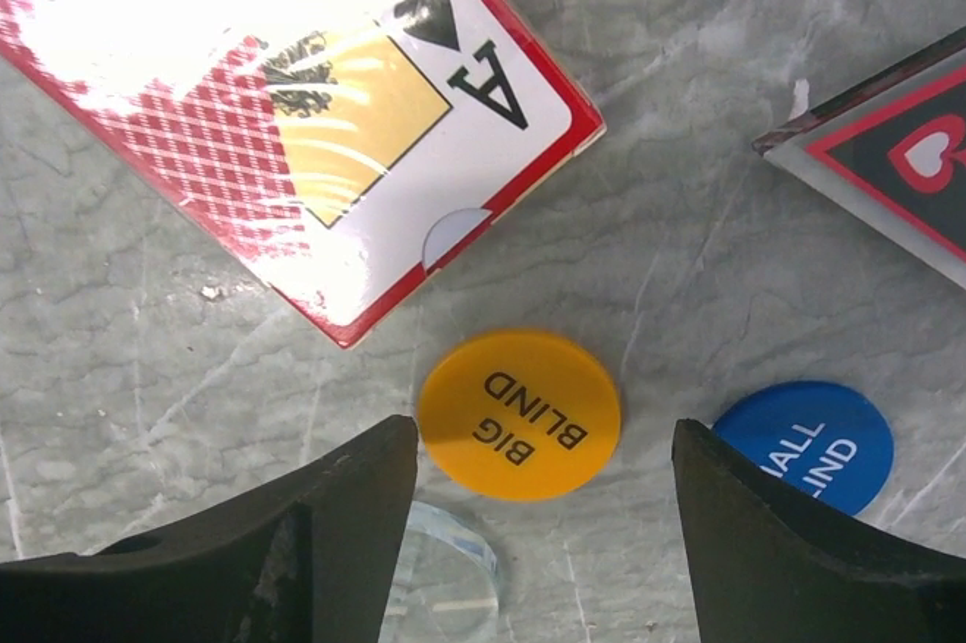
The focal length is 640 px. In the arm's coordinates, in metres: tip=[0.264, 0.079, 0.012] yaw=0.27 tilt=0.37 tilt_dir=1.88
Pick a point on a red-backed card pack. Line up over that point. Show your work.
Red-backed card pack: at (345, 128)
Where the gripper would land: (541, 428)
Offset right in the picture ~ -0.030 m
Offset up in the picture ~ 0.069 m
Picture right, in the arm's axes = (cos(yaw), sin(yaw)) = (cos(0.27), sin(0.27)) = (0.964, 0.267)
Picture up, in the arm's axes = (-sin(yaw), cos(yaw)) = (-0.267, 0.964)
Move = offset right * picture right + offset up * picture up = -0.030 * (0.964, 0.267) + 0.069 * (-0.267, 0.964) = (-0.047, 0.059) m
New position = tip + move = (0.264, 0.079) + (-0.047, 0.059) = (0.217, 0.138) m
Distance to move = sqrt((-0.047)**2 + 0.059**2) = 0.075 m
Lined up before the move (within 0.02 m)? 0.075 >= 0.02, so no
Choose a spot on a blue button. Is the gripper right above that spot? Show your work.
Blue button: at (811, 431)
Where the gripper would land: (541, 428)
Offset right in the picture ~ 0.066 m
Offset up in the picture ~ -0.005 m
Picture right, in the arm's axes = (cos(yaw), sin(yaw)) = (cos(0.27), sin(0.27)) = (0.964, 0.267)
Picture up, in the arm's axes = (-sin(yaw), cos(yaw)) = (-0.267, 0.964)
Move = offset right * picture right + offset up * picture up = 0.066 * (0.964, 0.267) + (-0.005) * (-0.267, 0.964) = (0.065, 0.013) m
New position = tip + move = (0.264, 0.079) + (0.065, 0.013) = (0.329, 0.092) m
Distance to move = sqrt(0.065**2 + 0.013**2) = 0.066 m
Lined up (within 0.02 m)? 0.066 >= 0.02, so no
